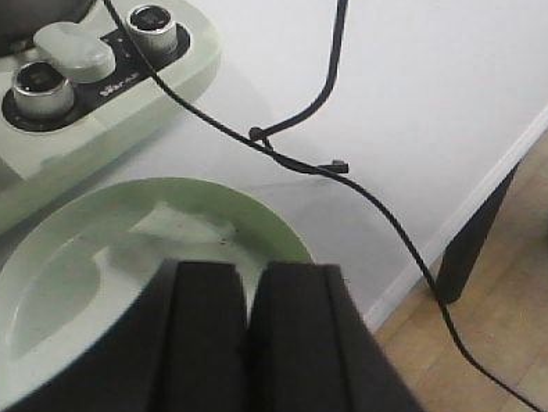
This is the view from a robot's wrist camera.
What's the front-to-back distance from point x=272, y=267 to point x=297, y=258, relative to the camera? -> 11.9 in.
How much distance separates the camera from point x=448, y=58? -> 21.9 in.
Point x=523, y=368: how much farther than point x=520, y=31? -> 27.0 in.
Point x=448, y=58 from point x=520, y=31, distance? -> 3.1 in.
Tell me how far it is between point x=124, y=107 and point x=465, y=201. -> 9.3 in.
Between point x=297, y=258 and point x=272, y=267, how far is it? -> 12.0 in.
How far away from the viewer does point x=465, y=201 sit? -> 18.5 in.
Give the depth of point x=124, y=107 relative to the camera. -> 16.3 in.
